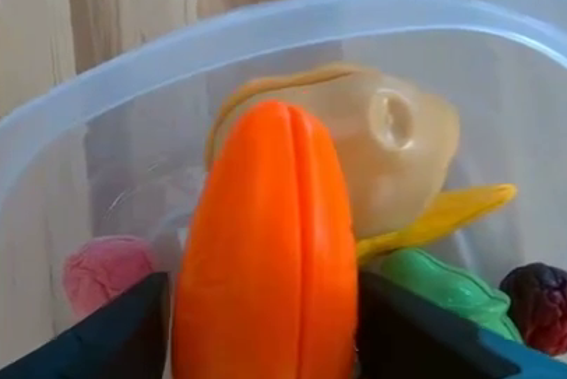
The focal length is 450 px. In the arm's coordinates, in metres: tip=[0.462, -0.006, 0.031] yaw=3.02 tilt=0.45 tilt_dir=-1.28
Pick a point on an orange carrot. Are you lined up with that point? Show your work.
Orange carrot: at (264, 308)
Going straight down, the gripper lands at: (263, 289)
Gap right in the image ≈ 0.003 m
Gap up in the image ≈ 0.000 m
Image right, in the arm's axes = (cos(yaw), sin(yaw)) = (cos(3.02), sin(3.02)) = (-0.993, 0.121)
Image up, in the arm's axes = (-sin(yaw), cos(yaw)) = (-0.121, -0.993)
Move = gap right × image right + gap up × image up = 0.003 × (-0.993, 0.121) + 0.000 × (-0.121, -0.993) = (-0.003, 0.000) m
Target = tip + move = (0.462, -0.006) + (-0.003, 0.000) = (0.459, -0.006) m
Distance to move = √((-0.003)² + 0.000²) = 0.003 m
Lined up (within 0.02 m)? 0.003 < 0.02, so yes
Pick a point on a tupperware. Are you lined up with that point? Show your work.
Tupperware: at (81, 171)
Going straight down, the gripper lands at: (263, 289)
Gap right in the image ≈ -0.070 m
Gap up in the image ≈ 0.036 m
Image right, in the arm's axes = (cos(yaw), sin(yaw)) = (cos(3.02), sin(3.02)) = (-0.993, 0.121)
Image up, in the arm's axes = (-sin(yaw), cos(yaw)) = (-0.121, -0.993)
Move = gap right × image right + gap up × image up = -0.070 × (-0.993, 0.121) + 0.036 × (-0.121, -0.993) = (0.065, -0.044) m
Target = tip + move = (0.462, -0.006) + (0.065, -0.044) = (0.527, -0.050) m
Distance to move = √(0.065² + (-0.044)²) = 0.078 m
Lined up (within 0.02 m)? 0.078 ≥ 0.02, so no
